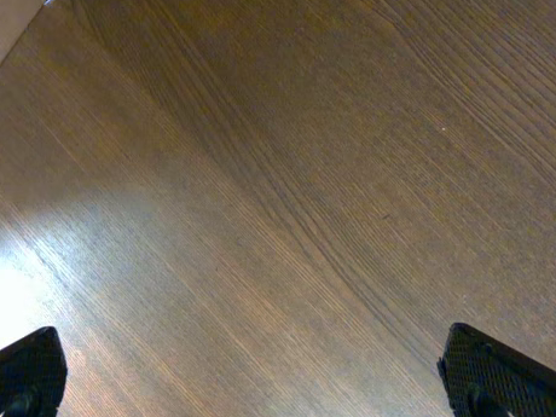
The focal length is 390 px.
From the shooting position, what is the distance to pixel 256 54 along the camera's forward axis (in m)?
0.33

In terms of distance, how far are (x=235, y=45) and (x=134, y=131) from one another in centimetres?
12.0

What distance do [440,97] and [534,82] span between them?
66 mm

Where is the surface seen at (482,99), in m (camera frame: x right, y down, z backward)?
(0.156, -0.083, -0.306)

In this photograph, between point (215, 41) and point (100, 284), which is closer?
point (215, 41)

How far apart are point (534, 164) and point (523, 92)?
0.06m

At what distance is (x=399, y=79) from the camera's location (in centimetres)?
31.5

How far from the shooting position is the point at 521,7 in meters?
0.30

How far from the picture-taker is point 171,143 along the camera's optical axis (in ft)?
1.15

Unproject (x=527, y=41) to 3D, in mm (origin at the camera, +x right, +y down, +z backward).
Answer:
(185, -124, -299)

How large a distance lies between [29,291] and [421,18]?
442 millimetres

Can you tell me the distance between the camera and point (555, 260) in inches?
12.07

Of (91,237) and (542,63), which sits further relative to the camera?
(91,237)

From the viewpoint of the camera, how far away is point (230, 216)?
0.35 meters

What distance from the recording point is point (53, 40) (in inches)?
14.28

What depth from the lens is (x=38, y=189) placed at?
0.38 m

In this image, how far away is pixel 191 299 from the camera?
35.9 cm

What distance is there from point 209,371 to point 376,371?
0.490ft

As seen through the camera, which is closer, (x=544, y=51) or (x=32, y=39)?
(x=544, y=51)

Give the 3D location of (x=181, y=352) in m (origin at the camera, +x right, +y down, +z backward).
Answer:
(-0.091, 0.135, -0.365)

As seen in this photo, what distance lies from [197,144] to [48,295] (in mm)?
220
